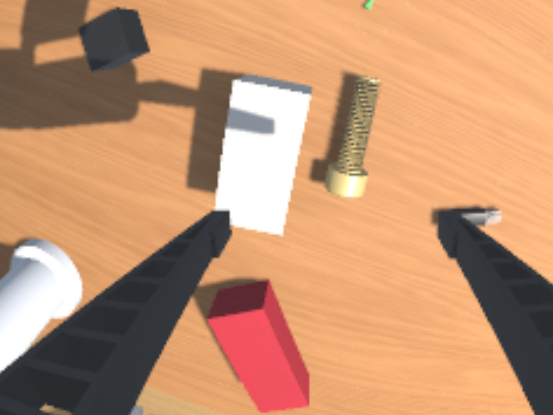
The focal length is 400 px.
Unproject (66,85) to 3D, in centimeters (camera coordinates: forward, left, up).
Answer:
(31.2, 19.0, 10.4)

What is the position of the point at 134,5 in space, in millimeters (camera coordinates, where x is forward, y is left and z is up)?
(281, 119, 159)

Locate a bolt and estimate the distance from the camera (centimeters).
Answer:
[359,120], 27.8 centimeters

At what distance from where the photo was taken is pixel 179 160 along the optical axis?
1.075 ft

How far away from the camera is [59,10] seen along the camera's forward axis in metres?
0.287

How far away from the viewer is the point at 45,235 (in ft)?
1.230

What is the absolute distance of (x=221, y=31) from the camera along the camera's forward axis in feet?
0.931

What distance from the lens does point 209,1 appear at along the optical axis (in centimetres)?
27.5

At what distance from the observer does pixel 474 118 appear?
287 mm

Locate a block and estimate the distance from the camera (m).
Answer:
(261, 151), 0.256 m

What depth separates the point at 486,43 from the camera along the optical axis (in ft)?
0.862

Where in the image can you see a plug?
(479, 214)

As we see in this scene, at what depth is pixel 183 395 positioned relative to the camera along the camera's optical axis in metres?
0.442
